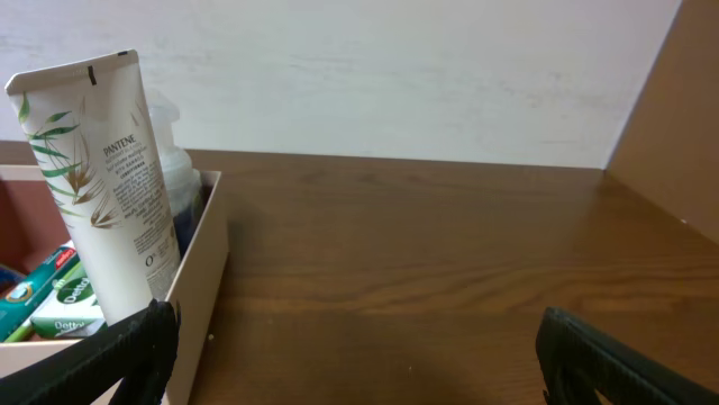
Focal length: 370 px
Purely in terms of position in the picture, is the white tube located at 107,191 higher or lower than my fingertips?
higher

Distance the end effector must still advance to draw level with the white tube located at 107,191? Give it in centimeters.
8.7 cm

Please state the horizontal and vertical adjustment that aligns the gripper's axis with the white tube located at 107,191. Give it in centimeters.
12.0 cm to the left, 0.3 cm up

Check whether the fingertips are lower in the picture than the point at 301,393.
no

